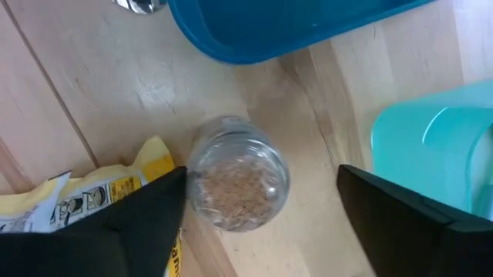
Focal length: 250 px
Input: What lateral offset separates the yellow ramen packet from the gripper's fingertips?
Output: left: 9.8cm
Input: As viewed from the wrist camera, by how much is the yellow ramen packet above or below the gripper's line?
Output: down: 1.2cm
